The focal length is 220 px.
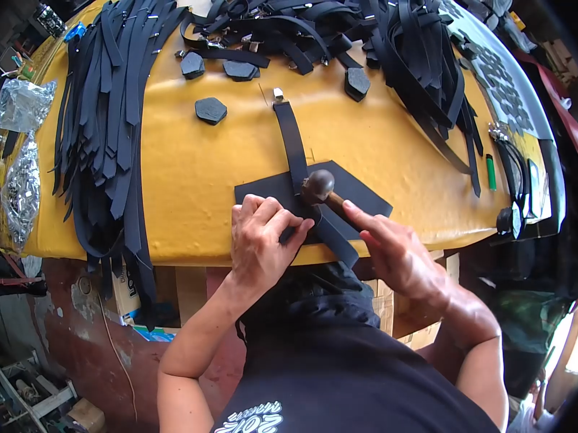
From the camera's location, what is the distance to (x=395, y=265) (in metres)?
0.214

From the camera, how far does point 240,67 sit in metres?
0.296

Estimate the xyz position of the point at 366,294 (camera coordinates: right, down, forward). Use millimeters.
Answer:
(180, 178, 471)

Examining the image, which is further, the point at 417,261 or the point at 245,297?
the point at 245,297

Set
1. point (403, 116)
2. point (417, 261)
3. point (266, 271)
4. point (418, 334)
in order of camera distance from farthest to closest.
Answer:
point (418, 334), point (403, 116), point (266, 271), point (417, 261)

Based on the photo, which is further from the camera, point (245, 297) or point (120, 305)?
point (120, 305)

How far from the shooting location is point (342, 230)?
30.6 centimetres

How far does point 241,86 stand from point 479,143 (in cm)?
48.7

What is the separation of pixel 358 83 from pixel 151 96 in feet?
1.162

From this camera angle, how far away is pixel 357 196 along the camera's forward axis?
31.2 cm

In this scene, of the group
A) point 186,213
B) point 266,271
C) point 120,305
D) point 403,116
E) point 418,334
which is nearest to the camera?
point 266,271

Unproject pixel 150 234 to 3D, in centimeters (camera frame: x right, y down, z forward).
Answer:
(-20.9, 2.6, 29.0)

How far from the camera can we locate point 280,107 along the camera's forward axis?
0.991 feet

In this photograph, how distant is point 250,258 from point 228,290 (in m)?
0.060

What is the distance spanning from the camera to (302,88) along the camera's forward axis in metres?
0.314

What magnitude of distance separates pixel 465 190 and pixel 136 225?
1.840ft

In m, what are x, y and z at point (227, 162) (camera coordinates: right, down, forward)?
(-0.086, -0.077, 0.303)

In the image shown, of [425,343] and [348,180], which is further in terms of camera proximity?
[425,343]

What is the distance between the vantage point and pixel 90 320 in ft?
2.991

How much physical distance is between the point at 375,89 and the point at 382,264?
29.3 centimetres

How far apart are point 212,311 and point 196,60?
397 millimetres

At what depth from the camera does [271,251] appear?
0.801 feet

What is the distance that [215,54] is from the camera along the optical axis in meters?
0.306
